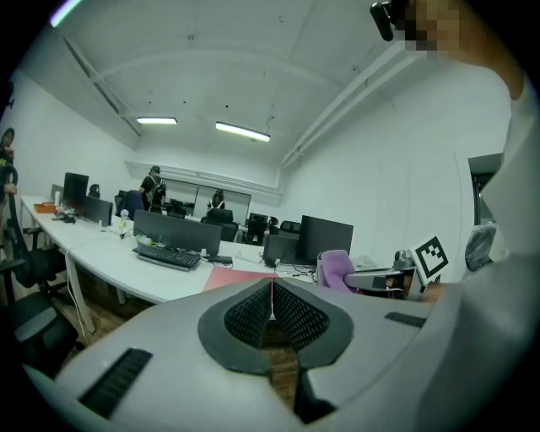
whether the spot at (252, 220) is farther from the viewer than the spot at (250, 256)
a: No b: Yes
b
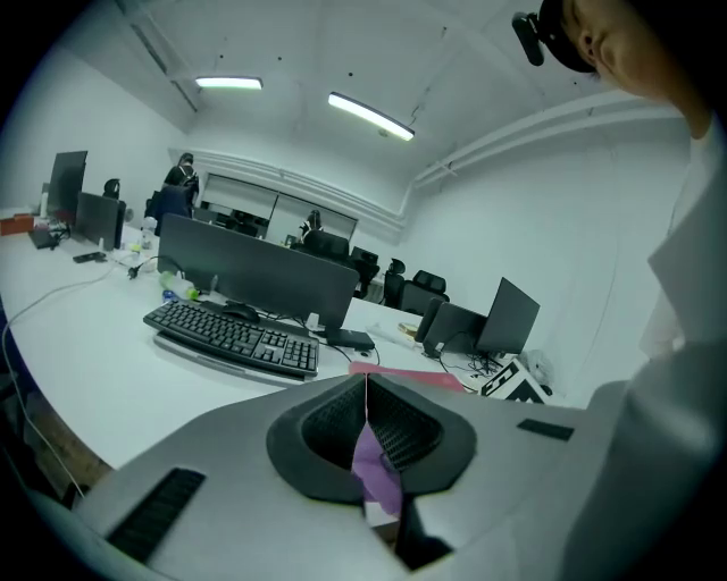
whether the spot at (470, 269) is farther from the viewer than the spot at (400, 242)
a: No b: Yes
a
